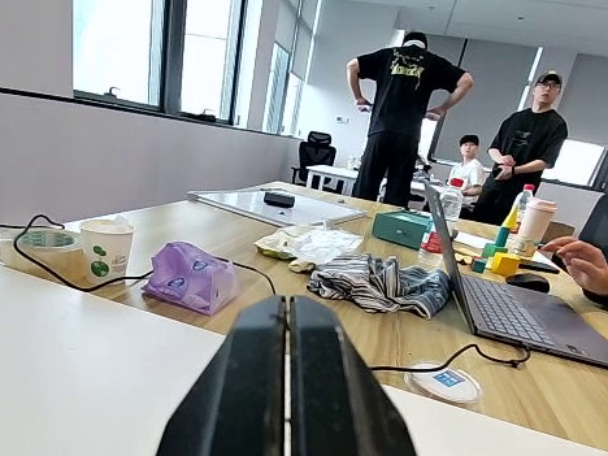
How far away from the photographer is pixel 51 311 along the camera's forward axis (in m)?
0.45

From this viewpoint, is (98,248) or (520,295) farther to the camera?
(520,295)

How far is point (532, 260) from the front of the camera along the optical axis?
47.86 inches

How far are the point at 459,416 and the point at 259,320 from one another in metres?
0.40

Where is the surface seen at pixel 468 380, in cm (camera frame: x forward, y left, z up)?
(48.4, -20.3, -18.9)

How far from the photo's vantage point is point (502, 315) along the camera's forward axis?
714 millimetres

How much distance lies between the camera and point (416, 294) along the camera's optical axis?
0.71m

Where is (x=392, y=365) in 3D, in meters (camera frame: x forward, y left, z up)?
(0.490, -0.113, -0.175)

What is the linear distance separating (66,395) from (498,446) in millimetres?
398

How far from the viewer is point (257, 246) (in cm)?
86.7

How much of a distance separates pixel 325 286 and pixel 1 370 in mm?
478

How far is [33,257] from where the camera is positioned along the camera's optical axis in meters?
0.54

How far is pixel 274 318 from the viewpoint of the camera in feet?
0.27

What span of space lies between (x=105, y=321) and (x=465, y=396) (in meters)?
0.43

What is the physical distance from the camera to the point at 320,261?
2.496 feet

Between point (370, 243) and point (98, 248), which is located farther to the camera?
point (370, 243)

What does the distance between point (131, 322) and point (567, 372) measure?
1.961ft

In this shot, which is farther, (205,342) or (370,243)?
(370,243)

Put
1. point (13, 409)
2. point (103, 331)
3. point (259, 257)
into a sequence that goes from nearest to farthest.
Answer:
1. point (13, 409)
2. point (103, 331)
3. point (259, 257)

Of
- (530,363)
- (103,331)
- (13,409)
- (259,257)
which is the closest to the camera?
(13,409)

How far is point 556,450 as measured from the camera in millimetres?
371

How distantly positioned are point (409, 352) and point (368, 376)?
505 mm

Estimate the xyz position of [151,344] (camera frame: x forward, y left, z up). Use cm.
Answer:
(42.2, 17.2, -13.1)
